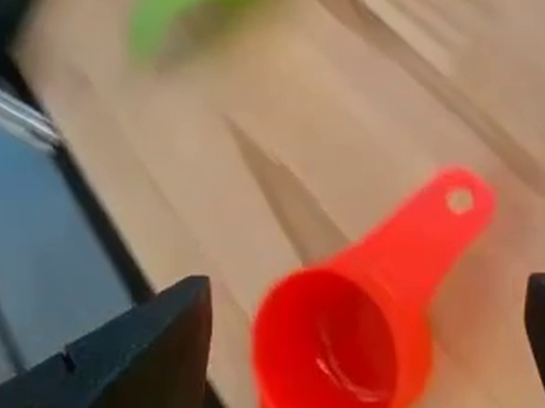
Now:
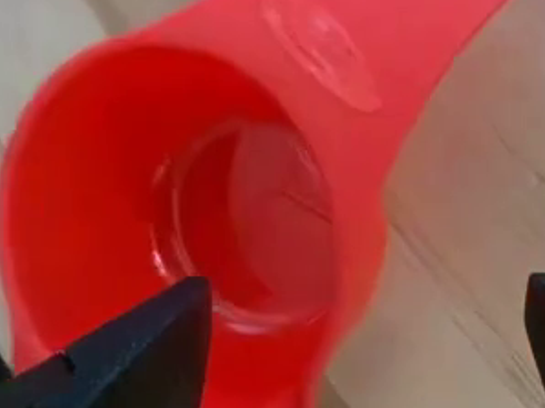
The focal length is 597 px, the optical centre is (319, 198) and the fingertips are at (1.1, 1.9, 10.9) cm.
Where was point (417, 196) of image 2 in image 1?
[452, 331]
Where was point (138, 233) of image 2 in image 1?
[310, 350]
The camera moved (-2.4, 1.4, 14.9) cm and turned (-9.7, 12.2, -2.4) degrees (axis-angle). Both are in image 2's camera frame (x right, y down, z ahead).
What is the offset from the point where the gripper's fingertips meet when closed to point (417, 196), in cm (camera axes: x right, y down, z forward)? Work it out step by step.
Same point in image 1: (452, 331)
Lens distortion: small
Corrected for the turn = (452, 331) rotated by (9.7, -12.2, 2.4) degrees = (318, 228)
Parallax in x = 318 − 417 = -99 px
Pixels from centre = 318 − 319 = -1 px
Depth = (focal length × move right − pixels from centre × move ahead) / parallax = (597 × (-2.4) − (-1) × 14.9) / (-99) = (-1432.8 − (-14.9)) / (-99) = -1417.9 / (-99) = 14.3 cm
Right of the camera = (x − centre x) × depth / focal length = (417 − 319) × 14.3 / 597 = 2.3 cm
Down from the camera = (y − centre y) × depth / focal length = (196 − 198) × 14.3 / 597 = 0.0 cm
From the fingertips = (right, down, depth) − fingertips = (2.3, 0.0, 14.3) − (1.1, 1.9, 10.9) = (1.2, -1.9, 3.4) cm
Between the fingers? no
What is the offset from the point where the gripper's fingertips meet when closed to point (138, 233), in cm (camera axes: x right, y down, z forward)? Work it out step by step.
Same point in image 1: (310, 350)
Lens distortion: small, but there's too little parallax to triangulate reliably
Estimated depth ≈ 15.2 cm
Right of the camera = (x − centre x) × depth / focal length = (138 − 319) × 15.2 / 597 = -4.6 cm
Down from the camera = (y − centre y) × depth / focal length = (233 − 198) × 15.2 / 597 = 0.9 cm
From the fingertips = (right, down, depth) − fingertips = (-4.6, 0.9, 15.2) − (1.1, 1.9, 10.9) = (-5.7, -1.0, 4.3) cm
Between the fingers? no
